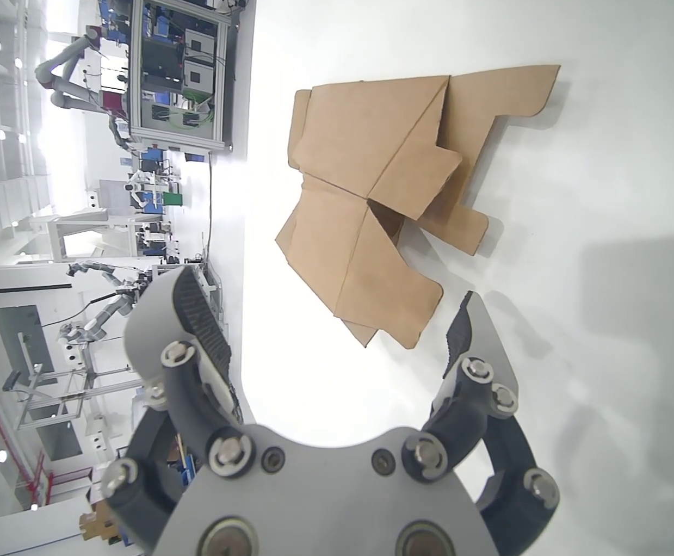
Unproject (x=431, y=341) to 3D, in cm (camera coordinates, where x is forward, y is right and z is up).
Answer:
(16.4, 5.9, -4.0)

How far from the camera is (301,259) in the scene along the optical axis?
205 millimetres

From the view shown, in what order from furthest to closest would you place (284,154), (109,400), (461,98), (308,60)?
(109,400), (284,154), (308,60), (461,98)

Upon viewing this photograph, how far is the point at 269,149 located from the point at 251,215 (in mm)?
116

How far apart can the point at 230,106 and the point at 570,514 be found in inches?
132.60

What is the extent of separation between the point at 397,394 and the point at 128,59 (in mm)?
3250

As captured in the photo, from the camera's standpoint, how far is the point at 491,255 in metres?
0.132

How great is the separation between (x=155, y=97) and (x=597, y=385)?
13.064 ft

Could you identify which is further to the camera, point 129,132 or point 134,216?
point 134,216

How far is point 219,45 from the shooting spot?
7.489 feet

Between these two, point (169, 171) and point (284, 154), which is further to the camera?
point (169, 171)

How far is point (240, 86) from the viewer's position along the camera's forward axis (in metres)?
2.344

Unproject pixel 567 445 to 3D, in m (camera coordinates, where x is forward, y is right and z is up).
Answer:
(0.107, 0.101, -0.073)

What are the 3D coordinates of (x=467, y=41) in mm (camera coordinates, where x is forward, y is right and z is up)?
(130, 69, 124)

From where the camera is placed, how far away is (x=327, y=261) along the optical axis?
17.5cm

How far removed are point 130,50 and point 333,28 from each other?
9.961 ft

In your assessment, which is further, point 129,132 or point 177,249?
point 177,249

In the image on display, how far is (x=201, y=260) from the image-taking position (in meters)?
4.451

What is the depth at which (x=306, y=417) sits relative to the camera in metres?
0.317

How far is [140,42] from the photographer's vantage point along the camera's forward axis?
1998 mm

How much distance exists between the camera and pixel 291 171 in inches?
12.02

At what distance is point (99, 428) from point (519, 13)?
766.1cm

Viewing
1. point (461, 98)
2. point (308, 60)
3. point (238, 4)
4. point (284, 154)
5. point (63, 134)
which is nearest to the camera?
point (461, 98)
